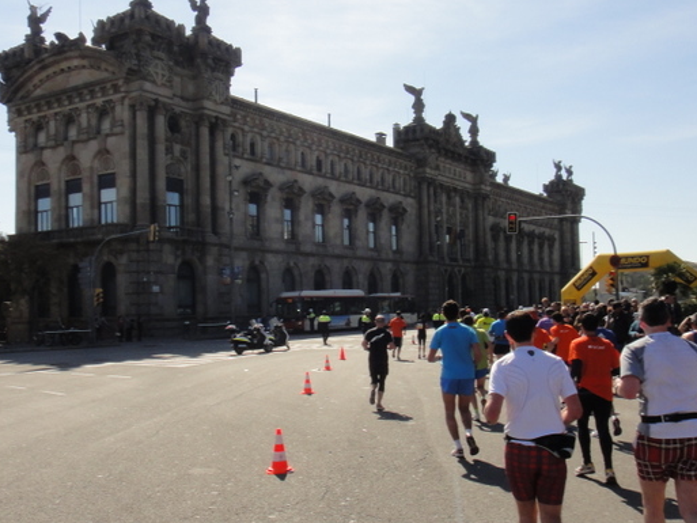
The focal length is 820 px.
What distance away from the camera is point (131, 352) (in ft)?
116

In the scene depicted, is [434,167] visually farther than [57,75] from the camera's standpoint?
Yes

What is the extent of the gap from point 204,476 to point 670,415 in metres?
5.36

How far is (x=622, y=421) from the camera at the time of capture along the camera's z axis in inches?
513

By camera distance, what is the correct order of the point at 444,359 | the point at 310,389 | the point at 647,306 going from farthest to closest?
the point at 310,389 > the point at 444,359 > the point at 647,306

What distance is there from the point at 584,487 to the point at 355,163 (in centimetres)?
6226

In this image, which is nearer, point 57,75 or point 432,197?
point 57,75

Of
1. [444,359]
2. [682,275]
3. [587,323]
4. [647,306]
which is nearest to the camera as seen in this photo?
[647,306]

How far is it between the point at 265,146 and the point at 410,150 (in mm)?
23182

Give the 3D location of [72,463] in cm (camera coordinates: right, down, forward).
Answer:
(-330, 242, 969)

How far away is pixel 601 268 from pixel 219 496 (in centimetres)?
3245

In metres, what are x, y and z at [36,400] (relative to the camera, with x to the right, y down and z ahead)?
(-6.59, 2.92, 17.09)

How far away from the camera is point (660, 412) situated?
523cm

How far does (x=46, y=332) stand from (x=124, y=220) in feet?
26.6

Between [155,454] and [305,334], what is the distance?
4374 centimetres

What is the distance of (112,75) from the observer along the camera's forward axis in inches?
1978

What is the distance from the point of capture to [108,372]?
24.3m

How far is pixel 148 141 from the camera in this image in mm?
49547

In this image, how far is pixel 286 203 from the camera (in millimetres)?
61191

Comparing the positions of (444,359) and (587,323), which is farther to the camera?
(444,359)

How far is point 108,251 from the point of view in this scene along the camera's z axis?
1933 inches

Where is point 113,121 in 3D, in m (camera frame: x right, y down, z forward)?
(-14.44, -8.59, 50.30)

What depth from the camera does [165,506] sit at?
7596 millimetres
